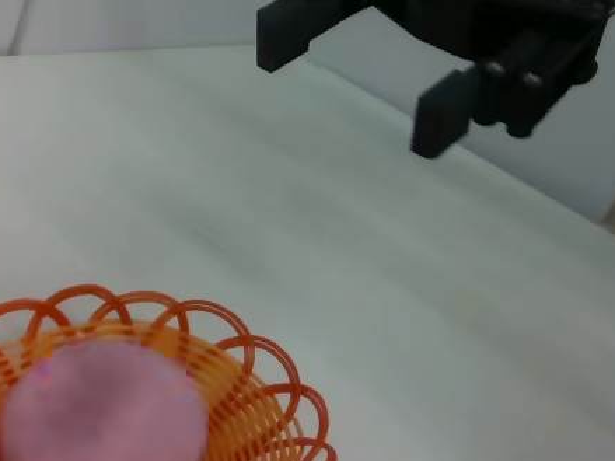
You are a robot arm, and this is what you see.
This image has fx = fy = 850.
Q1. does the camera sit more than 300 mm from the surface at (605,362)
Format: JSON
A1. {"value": true}

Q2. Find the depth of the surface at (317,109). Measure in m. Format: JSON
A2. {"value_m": 0.786}

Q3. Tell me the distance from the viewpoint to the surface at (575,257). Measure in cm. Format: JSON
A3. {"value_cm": 74.2}

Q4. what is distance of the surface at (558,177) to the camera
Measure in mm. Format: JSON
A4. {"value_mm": 854}

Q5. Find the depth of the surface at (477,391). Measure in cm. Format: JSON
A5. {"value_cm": 49.0}

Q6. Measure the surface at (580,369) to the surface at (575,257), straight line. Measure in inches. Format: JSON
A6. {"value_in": 7.6}

